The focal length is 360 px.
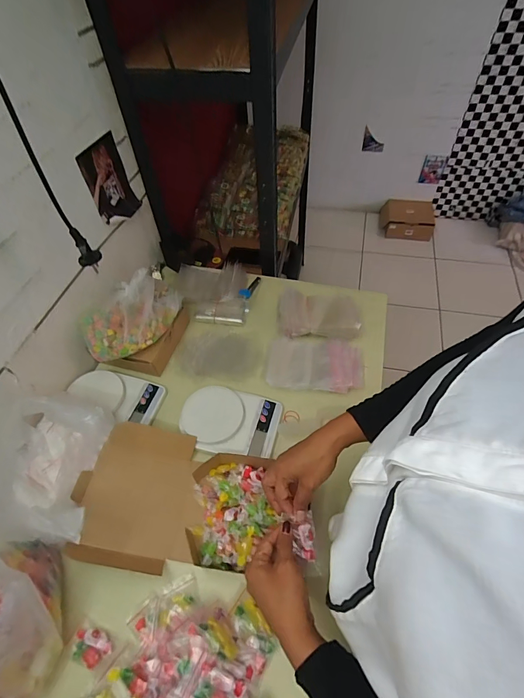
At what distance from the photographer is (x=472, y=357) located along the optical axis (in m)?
0.264

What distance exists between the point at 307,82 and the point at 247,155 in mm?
368

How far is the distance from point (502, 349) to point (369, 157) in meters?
1.926

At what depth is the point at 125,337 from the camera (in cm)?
69.8

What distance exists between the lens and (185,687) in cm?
44.6

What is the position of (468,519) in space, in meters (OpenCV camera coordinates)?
(0.122, 0.101, 0.211)

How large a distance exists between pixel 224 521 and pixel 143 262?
624mm

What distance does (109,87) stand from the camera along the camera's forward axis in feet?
2.159

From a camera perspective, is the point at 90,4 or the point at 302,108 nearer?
the point at 90,4

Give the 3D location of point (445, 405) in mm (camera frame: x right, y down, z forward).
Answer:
(135, 42, 264)

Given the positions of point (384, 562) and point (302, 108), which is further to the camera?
point (302, 108)

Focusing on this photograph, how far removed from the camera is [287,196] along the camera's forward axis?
1.203m

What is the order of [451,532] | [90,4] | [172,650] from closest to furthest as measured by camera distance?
1. [451,532]
2. [172,650]
3. [90,4]

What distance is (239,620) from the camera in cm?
50.1

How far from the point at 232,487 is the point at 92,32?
789mm

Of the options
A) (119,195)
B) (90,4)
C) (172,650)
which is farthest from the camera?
(119,195)

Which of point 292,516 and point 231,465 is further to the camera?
point 231,465

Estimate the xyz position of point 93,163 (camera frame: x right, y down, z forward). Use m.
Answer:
(-0.313, -0.344, 0.664)

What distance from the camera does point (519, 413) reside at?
21.7 centimetres

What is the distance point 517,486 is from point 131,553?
1.807ft

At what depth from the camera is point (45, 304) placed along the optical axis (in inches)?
24.47

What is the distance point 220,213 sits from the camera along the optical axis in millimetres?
1201

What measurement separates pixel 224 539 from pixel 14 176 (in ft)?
2.064
